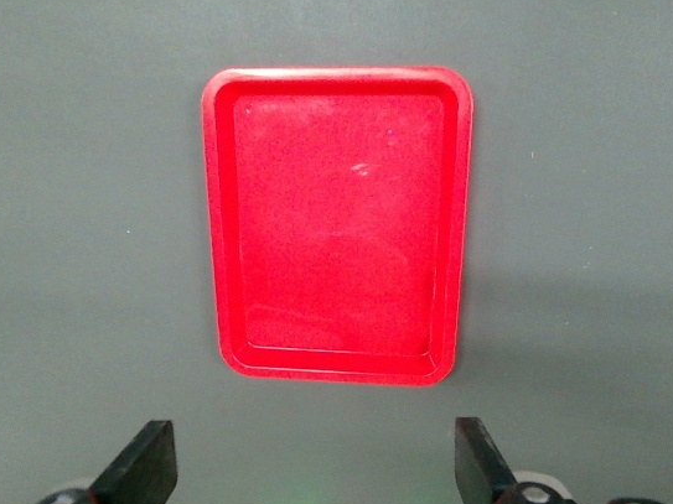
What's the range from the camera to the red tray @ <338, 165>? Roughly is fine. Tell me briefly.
Looks like 20 in.
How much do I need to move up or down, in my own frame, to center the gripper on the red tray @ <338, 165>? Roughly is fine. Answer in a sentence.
The red tray @ <338, 165> is 6 in up.
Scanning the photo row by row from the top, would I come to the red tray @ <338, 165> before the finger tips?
Yes.
